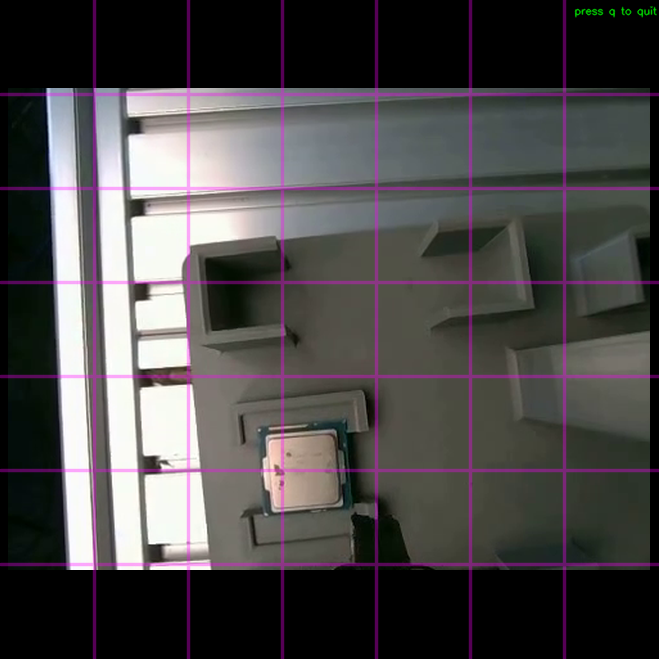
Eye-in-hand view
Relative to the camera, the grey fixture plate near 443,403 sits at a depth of 22 centimetres.
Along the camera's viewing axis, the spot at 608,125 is 24 centimetres out.
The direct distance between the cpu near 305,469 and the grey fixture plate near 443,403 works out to 7 centimetres.
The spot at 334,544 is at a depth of 22 centimetres.
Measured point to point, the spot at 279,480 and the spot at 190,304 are 9 centimetres apart.
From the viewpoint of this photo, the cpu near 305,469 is 21 centimetres away.
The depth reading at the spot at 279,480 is 21 centimetres.
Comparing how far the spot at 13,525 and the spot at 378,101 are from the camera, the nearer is the spot at 378,101.
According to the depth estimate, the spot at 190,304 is 23 centimetres from the camera.
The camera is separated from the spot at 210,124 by 24 centimetres.
